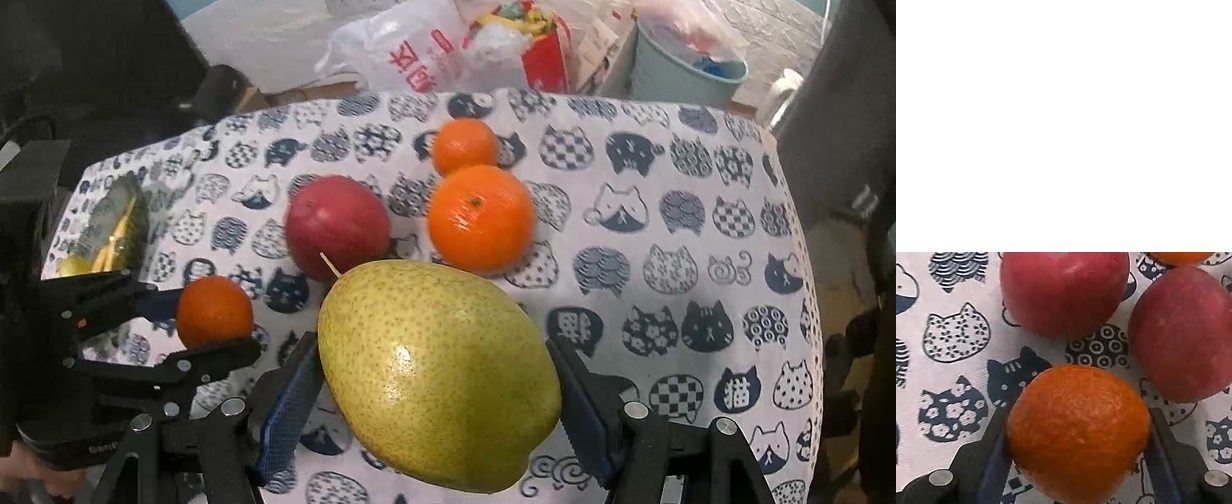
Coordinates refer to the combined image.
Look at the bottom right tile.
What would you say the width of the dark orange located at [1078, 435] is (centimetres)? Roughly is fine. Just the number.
4

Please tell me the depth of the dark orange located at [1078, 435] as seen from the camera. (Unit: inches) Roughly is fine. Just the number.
3

